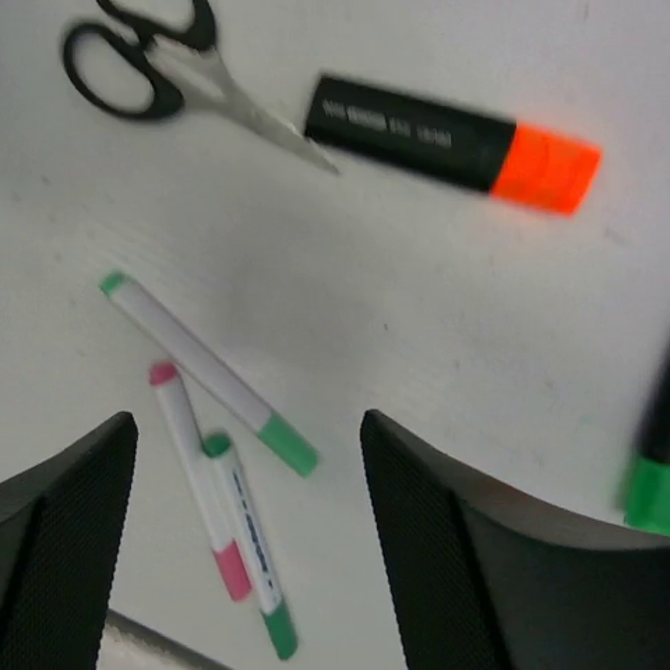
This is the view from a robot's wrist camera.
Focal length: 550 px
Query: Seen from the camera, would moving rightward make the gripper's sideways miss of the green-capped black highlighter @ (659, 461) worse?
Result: no
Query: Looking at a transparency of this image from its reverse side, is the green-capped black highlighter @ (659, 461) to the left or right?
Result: left
